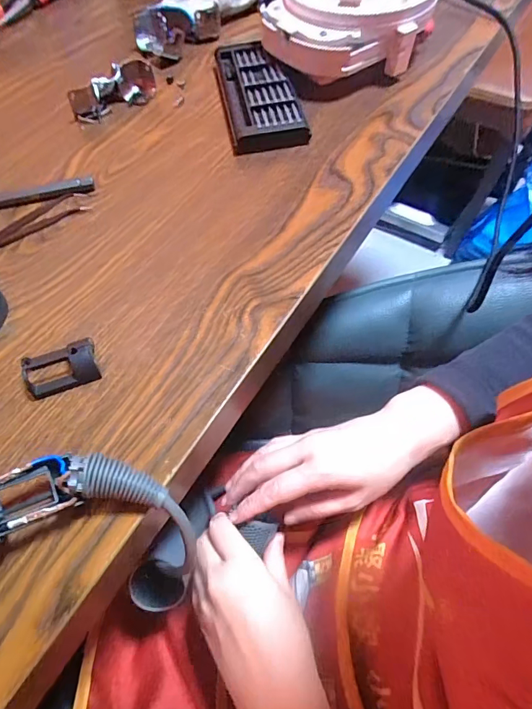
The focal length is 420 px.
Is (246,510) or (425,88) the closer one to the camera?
(246,510)

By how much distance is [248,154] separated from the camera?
389mm

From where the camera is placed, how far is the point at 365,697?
0.827ft

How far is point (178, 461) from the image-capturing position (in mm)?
230

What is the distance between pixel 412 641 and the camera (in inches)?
9.69

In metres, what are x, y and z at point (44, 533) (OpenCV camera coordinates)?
(-0.118, 0.095, 0.205)

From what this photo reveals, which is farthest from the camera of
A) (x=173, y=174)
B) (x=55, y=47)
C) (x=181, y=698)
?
(x=55, y=47)

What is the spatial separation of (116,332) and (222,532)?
6.14 inches

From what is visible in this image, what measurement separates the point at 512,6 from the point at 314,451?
0.552m

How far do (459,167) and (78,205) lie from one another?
1146 millimetres

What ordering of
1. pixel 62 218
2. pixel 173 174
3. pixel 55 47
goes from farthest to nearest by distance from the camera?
1. pixel 55 47
2. pixel 173 174
3. pixel 62 218

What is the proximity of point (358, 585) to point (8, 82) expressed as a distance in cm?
59.0

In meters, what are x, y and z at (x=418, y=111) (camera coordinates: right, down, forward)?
(0.135, -0.217, 0.420)

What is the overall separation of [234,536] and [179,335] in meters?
0.143

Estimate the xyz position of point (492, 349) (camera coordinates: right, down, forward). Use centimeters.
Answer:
(17.2, -0.1, 34.2)

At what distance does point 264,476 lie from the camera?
299mm

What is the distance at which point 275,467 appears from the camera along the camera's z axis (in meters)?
0.300

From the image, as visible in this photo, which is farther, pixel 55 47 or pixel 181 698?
pixel 55 47

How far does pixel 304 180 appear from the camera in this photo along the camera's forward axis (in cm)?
37.3

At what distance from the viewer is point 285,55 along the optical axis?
44.1 centimetres

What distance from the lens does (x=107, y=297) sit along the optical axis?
11.80 inches

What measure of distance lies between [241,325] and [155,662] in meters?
0.259

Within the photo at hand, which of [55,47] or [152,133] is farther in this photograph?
[55,47]
